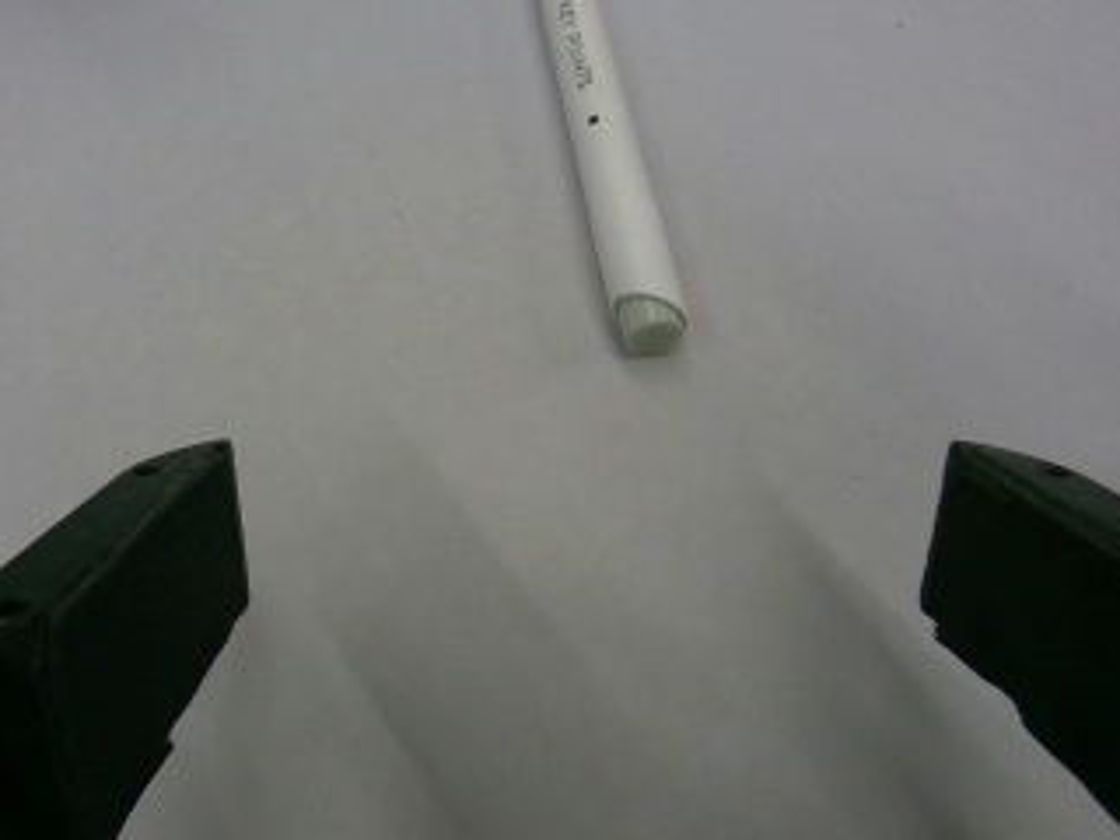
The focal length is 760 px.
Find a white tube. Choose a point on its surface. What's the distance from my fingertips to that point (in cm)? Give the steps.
Where the fingertips would meet: at (573, 463), depth ≈ 11.2 cm
White tube: at (645, 299), depth ≈ 13.0 cm
Forward = object depth - fingertip depth = 13.0 - 11.2 = 1.8 cm
Right of the fingertips ≈ 1.4 cm
Down from the fingertips ≈ -2.7 cm
Total distance = sqrt(forward^2 + right^2 + down^2) = sqrt(1.8^2 + 1.4^2 + (-2.7)^2) = 3.5 cm
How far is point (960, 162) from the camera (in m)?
0.156
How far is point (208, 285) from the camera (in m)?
0.146
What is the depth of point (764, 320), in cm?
13.9
